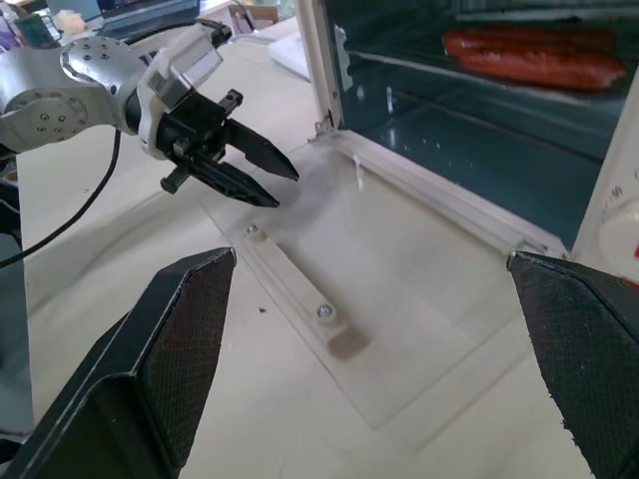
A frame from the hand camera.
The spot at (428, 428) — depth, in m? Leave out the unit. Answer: 0.202
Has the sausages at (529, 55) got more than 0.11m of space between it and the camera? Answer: Yes.
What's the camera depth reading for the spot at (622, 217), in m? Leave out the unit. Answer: 0.167
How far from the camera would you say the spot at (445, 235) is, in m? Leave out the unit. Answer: 0.293
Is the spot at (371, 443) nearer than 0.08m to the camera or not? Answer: No.
